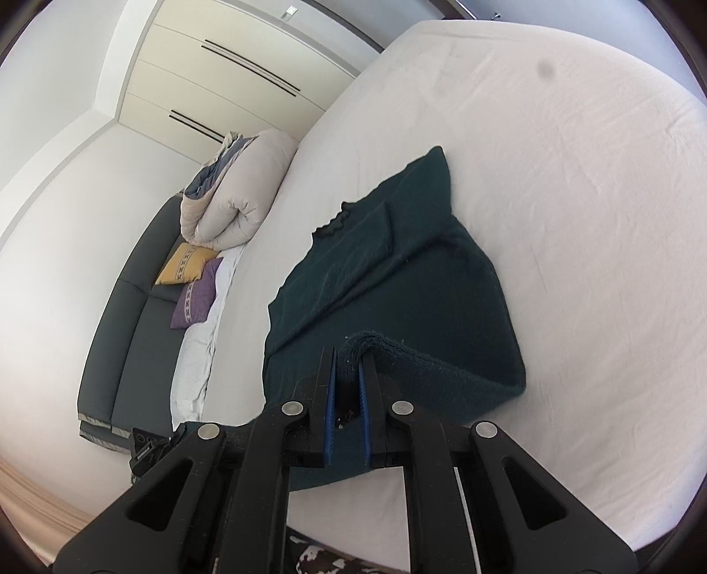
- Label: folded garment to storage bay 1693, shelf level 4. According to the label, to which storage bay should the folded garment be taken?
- The folded garment should be taken to storage bay 1693.
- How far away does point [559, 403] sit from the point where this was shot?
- 0.5 ft
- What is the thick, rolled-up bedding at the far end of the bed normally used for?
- It is normally used to keep a person warm while sleeping.
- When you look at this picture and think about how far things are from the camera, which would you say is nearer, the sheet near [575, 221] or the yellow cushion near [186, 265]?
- the sheet
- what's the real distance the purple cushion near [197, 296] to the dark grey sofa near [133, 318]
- 2.0 ft
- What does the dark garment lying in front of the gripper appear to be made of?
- The garment appears to be made of soft fabric.
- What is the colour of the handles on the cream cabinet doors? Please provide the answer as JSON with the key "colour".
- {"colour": "black"}
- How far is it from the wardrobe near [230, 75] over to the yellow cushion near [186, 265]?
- 5.5 ft
